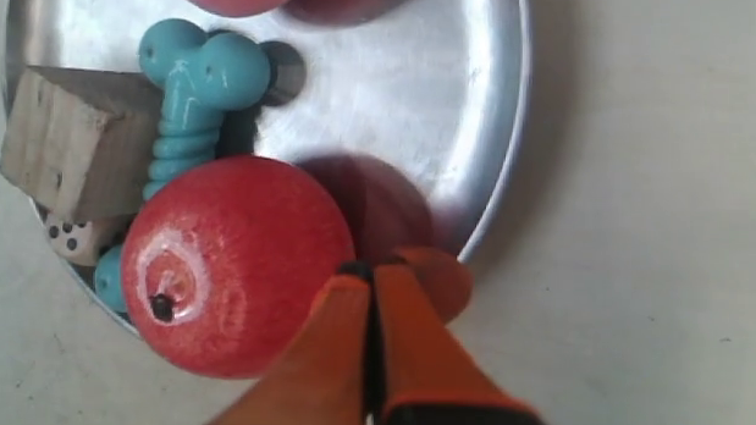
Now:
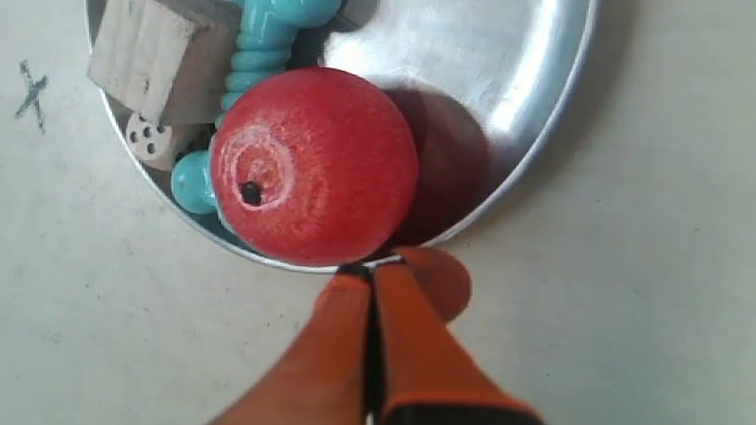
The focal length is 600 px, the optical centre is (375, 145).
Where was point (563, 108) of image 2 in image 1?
[502, 192]
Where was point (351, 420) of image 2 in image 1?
on the gripper
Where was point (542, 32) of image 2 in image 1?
[477, 110]
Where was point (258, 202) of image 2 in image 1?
[169, 317]
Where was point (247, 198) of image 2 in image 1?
[158, 313]
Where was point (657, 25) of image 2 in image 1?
[594, 101]
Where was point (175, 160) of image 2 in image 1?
[98, 255]
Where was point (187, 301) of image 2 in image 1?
[122, 402]
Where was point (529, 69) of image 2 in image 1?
[466, 148]
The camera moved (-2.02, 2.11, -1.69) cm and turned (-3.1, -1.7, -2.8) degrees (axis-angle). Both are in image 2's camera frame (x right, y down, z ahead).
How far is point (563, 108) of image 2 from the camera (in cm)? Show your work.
Same point in image 1: (502, 192)
Lens distortion: small
With the camera's turn undone = (502, 192) rotated by (3.1, 1.7, 2.8) degrees = (519, 166)
Parallax in y = 166 − 108 = 58 px
Pixels from centre = 166 − 145 = 21 px
Depth = (focal length × move down − pixels from centre × move ahead) / parallax = (600 × 2.11 − 21 × (-1.69)) / 58 = (1266 − (-35.49)) / 58 = 1301.49 / 58 = 22.4 cm
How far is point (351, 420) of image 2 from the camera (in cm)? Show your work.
Same point in image 1: it moves with the camera, so can't triangulate
Depth ≈ 6.7 cm
